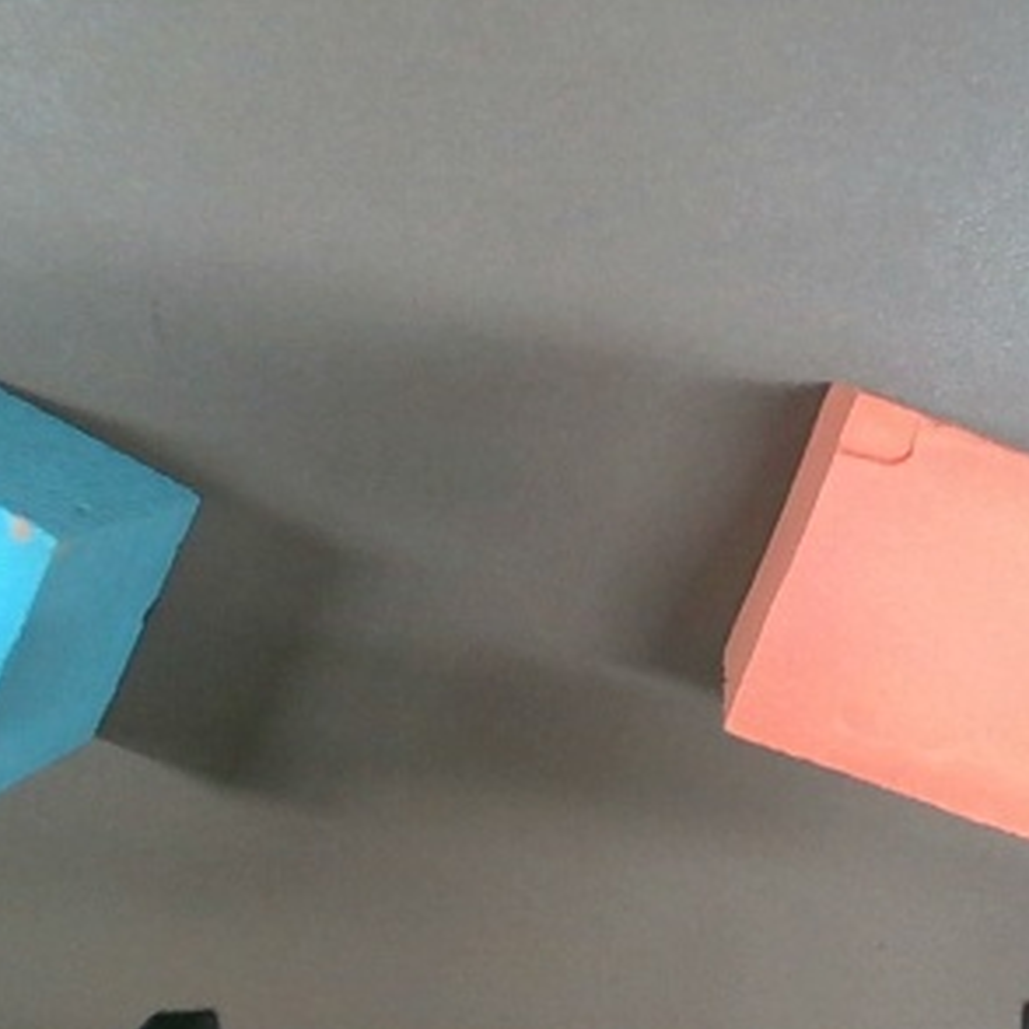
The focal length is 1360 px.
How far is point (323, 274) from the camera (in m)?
0.283
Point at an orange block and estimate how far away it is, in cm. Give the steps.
Position in the image: (953, 589)
Endpoints: (878, 786), (1005, 448)
Size in the image = √((1005 - 878)² + (786 - 448)²) = 361 px
True size ≈ 6.1 cm
Distance from the camera = focal length × true size / size in the image = 1360 × 6.1 / 361 = 23.0 cm
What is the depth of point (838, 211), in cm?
27.5
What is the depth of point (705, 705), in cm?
29.1
